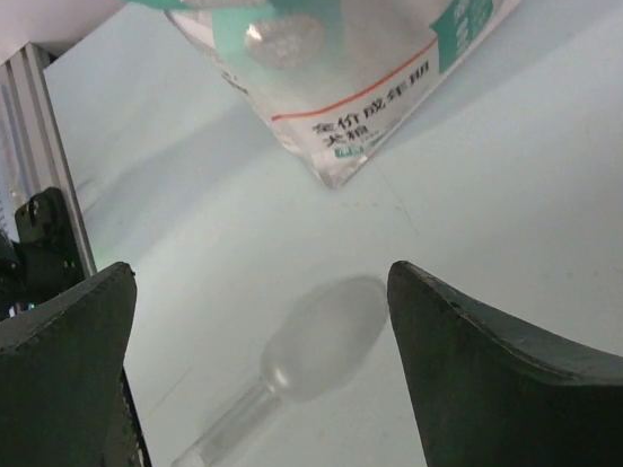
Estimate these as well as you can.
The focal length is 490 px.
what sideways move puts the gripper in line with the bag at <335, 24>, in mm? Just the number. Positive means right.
39

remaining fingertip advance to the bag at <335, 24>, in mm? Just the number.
150

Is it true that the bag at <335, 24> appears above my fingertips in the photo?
yes

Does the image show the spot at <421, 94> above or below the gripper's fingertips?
above

